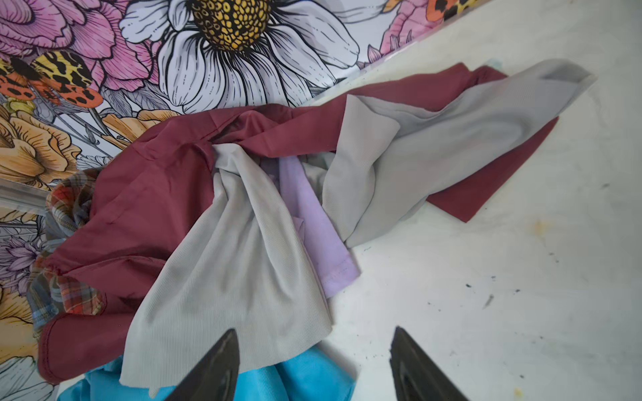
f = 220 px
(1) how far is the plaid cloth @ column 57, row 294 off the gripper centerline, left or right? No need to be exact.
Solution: left by 32 centimetres
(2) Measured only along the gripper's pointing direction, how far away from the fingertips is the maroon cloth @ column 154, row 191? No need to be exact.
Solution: 14 centimetres
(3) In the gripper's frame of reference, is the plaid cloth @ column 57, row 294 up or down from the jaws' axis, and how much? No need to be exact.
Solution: down by 12 centimetres
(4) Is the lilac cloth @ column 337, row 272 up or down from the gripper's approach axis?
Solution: down
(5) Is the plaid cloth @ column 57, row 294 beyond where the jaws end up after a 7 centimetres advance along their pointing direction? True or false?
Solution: true
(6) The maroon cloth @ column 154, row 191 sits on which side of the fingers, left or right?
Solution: left
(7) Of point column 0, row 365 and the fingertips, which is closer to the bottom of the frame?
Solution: point column 0, row 365
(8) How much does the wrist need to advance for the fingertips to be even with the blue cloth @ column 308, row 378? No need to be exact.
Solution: 5 centimetres
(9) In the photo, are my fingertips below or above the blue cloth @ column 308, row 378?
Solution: above
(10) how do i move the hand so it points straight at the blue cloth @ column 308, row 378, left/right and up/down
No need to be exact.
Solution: left by 0 centimetres; down by 12 centimetres
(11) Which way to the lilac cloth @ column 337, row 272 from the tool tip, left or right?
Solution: right
